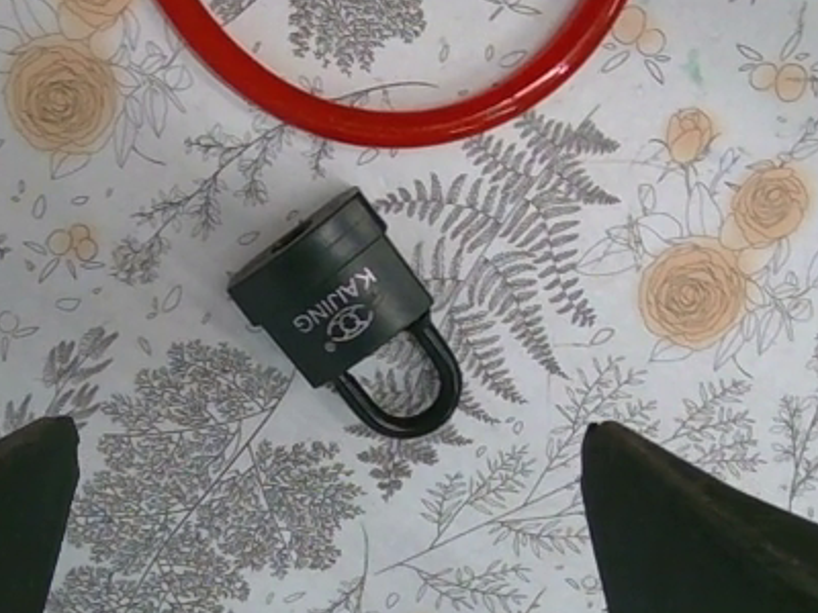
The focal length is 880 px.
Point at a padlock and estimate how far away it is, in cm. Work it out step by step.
Position in the image: (334, 293)
Edges: (304, 376), (421, 284)
Apparent span = sqrt((421 - 304)^2 + (376 - 284)^2) = 149 px
Physical span: about 5.1 cm
Depth = focal length * physical span / apparent span = 880 * 5.1 / 149 = 30.1 cm
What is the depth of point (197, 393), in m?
0.33
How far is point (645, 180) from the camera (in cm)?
31.2
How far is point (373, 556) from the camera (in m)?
0.35
